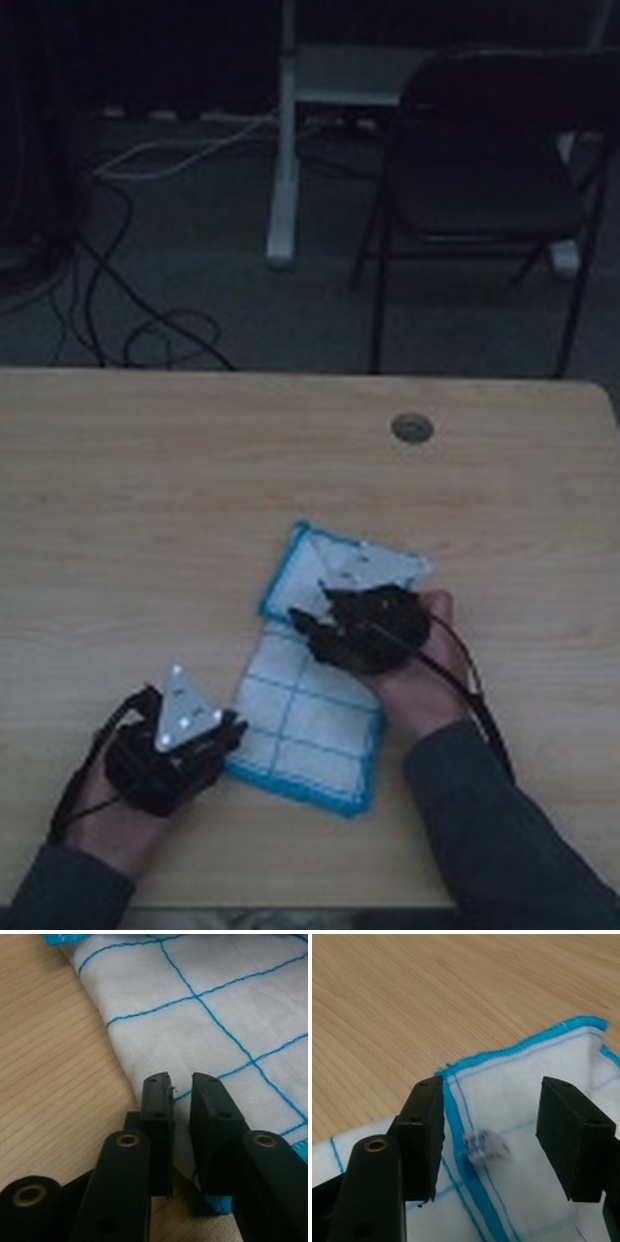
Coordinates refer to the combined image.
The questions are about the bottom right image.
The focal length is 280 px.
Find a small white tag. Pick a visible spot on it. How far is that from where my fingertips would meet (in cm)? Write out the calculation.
Where the fingertips would meet: at (486, 1104), depth ≈ 11.2 cm
Small white tag: at (487, 1146), depth ≈ 15.3 cm
Forward = object depth - fingertip depth = 15.3 - 11.2 = 4.1 cm
Right of the fingertips ≈ 0.4 cm
Down from the fingertips ≈ 2.6 cm
Distance = sqrt(forward^2 + right^2 + down^2) = sqrt(4.1^2 + 0.4^2 + 2.6^2) = 4.9 cm
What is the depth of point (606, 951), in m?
0.273
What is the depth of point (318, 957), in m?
0.251
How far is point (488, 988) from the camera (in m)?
0.233
